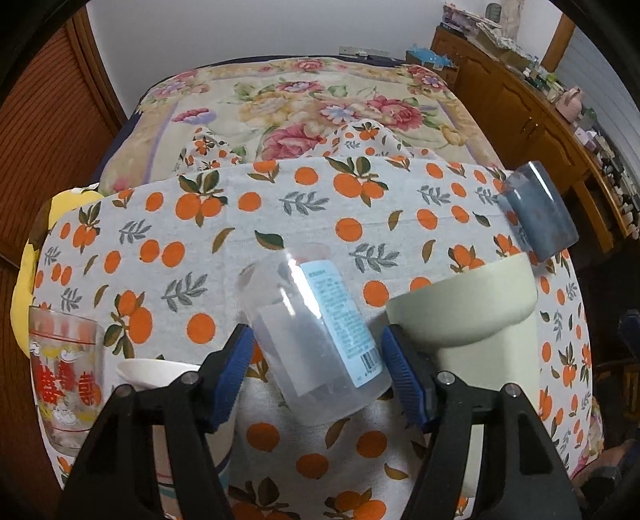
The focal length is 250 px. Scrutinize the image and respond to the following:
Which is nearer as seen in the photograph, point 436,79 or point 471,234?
point 471,234

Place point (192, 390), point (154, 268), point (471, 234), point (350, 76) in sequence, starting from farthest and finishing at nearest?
point (350, 76), point (471, 234), point (154, 268), point (192, 390)

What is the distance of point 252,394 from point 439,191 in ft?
0.756

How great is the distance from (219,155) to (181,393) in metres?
0.585

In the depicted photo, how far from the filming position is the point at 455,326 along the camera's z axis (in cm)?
8.6

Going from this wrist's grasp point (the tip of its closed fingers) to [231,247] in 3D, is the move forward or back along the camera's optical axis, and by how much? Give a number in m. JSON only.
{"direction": "forward", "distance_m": 0.038}

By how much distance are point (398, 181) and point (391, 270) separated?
0.292ft

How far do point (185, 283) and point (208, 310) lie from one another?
0.028 m

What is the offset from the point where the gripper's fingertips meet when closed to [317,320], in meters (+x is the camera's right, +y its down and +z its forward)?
(0.000, -0.012, -0.030)

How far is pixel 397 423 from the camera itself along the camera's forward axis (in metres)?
0.133

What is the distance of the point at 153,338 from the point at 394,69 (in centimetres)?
129.2

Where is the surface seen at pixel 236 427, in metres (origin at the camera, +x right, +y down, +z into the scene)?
(-0.052, 0.102, 0.124)

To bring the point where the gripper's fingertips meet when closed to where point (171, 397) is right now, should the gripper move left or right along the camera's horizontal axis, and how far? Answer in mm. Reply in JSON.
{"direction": "left", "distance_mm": 47}

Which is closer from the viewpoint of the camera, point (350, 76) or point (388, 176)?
point (388, 176)

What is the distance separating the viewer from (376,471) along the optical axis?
0.118 metres

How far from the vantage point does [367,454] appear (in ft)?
0.404

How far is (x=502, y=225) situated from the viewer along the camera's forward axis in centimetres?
20.5

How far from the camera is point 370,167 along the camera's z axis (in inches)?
8.25

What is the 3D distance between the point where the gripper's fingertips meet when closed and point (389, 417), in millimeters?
80

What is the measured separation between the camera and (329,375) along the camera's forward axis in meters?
0.094

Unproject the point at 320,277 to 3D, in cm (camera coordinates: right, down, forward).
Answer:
(0.1, 0.5, 11.0)

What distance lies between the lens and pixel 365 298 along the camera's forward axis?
164 millimetres

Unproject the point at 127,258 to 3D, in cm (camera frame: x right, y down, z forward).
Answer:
(-15.7, -0.6, 15.7)

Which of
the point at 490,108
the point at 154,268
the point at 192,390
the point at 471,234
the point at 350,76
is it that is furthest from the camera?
the point at 490,108

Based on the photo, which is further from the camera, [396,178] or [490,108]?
[490,108]

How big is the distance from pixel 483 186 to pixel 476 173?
1.9cm

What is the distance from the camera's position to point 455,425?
5.2cm
